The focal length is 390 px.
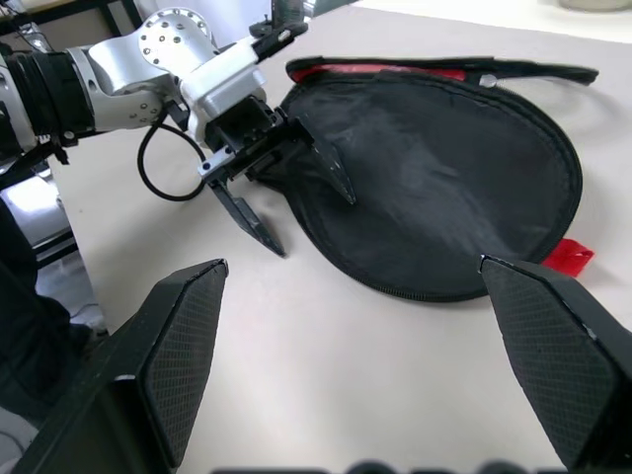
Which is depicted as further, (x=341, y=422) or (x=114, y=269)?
(x=114, y=269)

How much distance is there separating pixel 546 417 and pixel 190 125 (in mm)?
271

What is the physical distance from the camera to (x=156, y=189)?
1.213ft

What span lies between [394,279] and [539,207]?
0.10 metres

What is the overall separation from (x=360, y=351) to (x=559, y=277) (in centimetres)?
16.4

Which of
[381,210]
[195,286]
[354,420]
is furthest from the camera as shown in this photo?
[381,210]

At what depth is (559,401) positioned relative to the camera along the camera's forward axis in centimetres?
7.2

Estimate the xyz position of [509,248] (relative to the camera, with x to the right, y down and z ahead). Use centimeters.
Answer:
(12.3, 0.7, 24.0)

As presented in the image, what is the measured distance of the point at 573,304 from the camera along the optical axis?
0.07m

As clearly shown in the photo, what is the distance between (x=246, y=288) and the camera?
0.906 feet

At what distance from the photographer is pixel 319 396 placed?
8.52 inches

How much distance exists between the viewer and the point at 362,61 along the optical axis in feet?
1.14

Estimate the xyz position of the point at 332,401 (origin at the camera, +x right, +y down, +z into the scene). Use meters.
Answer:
(0.012, 0.091, 0.213)

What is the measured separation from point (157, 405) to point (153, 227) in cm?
30.2

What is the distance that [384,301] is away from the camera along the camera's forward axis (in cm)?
24.9

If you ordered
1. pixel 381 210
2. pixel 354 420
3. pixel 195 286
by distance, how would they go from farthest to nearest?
pixel 381 210 > pixel 354 420 > pixel 195 286

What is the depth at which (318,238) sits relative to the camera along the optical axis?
0.942ft

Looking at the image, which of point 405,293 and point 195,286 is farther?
point 405,293

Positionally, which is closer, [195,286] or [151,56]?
[195,286]

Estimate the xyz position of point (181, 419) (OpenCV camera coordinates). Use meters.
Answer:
(-0.024, 0.034, 0.071)

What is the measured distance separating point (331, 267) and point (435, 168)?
0.349 feet

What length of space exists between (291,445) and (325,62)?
0.32 meters

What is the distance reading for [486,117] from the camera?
28.2 cm
